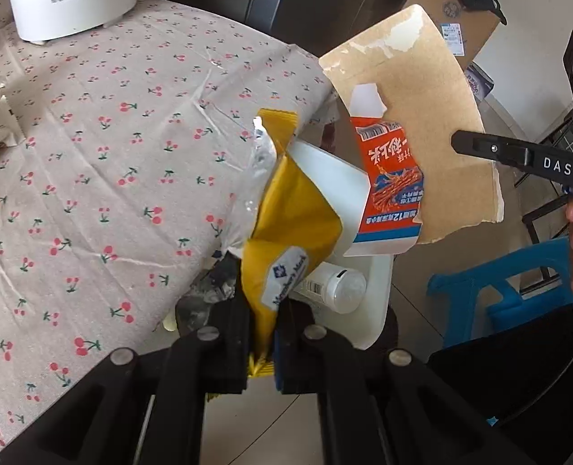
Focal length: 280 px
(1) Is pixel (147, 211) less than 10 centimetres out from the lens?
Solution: nope
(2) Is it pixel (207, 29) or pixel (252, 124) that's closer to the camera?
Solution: pixel (252, 124)
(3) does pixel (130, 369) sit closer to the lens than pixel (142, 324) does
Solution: yep
